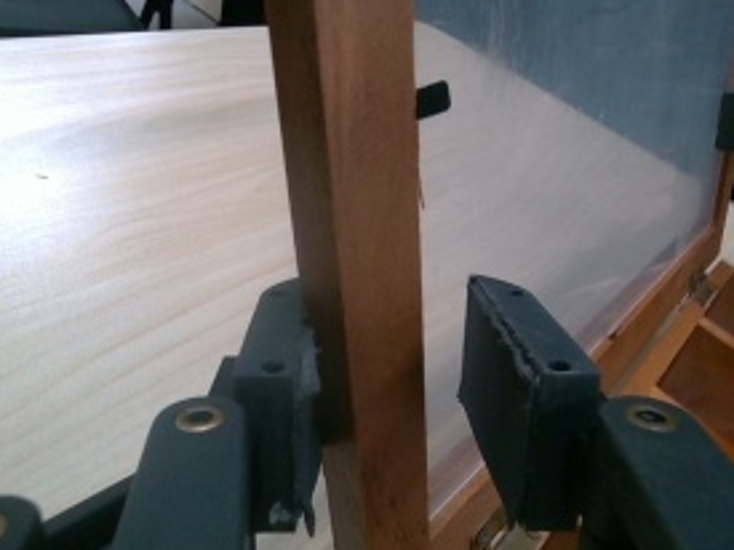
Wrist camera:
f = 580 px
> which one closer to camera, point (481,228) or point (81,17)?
point (481,228)
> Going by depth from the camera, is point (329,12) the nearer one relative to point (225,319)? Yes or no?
yes
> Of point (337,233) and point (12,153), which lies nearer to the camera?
point (337,233)
